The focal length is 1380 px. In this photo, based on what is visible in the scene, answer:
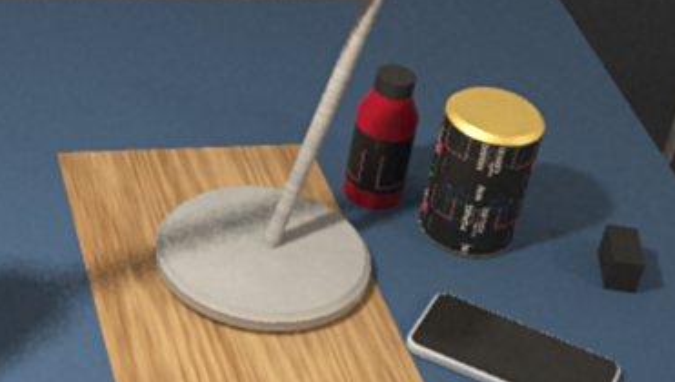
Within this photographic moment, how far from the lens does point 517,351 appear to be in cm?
94.8

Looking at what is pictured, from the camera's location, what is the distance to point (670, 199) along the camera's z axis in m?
1.154

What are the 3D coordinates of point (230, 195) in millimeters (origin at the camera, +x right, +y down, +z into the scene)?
(-79, 4, 1029)

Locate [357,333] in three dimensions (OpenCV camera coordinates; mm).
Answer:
(14, 99, 951)

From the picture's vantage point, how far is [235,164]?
3.588 feet

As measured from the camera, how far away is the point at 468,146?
0.989m

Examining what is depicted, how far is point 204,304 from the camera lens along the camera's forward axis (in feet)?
3.056

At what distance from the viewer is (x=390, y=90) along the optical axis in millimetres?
1022

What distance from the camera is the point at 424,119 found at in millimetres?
1195

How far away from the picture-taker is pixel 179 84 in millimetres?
1177

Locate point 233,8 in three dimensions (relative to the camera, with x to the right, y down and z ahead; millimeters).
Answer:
(-95, -169, 1299)

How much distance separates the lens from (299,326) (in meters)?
0.936
